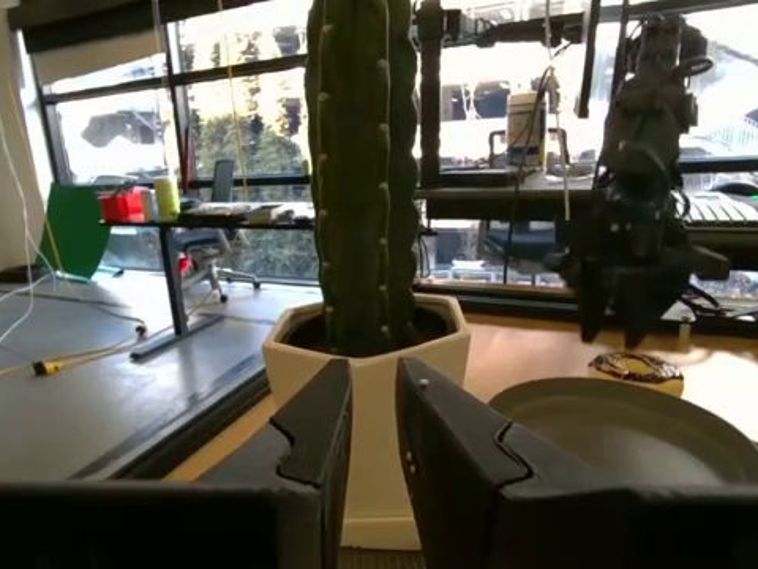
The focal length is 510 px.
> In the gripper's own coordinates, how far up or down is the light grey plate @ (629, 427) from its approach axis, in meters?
0.20 m down.
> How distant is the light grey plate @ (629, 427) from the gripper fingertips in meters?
About 0.42 m.
